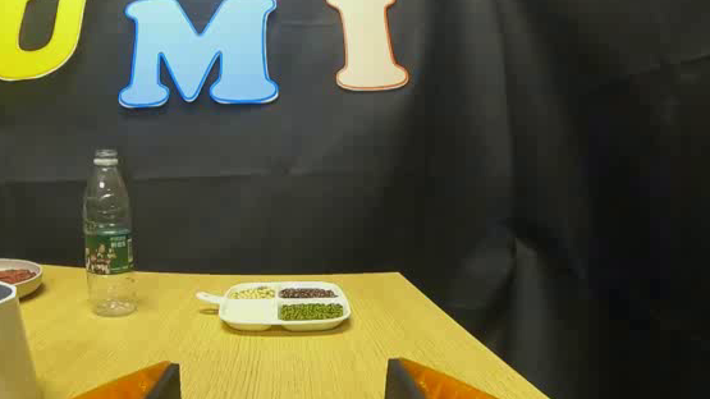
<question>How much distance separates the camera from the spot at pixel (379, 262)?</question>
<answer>89.8 centimetres</answer>
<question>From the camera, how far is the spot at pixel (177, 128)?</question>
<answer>80.6 centimetres</answer>
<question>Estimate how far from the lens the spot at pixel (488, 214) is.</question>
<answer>91.4 centimetres</answer>
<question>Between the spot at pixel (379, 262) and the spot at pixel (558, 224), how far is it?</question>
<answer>39.8 centimetres</answer>
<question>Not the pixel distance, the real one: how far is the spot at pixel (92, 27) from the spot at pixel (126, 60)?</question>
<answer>14.7 centimetres</answer>
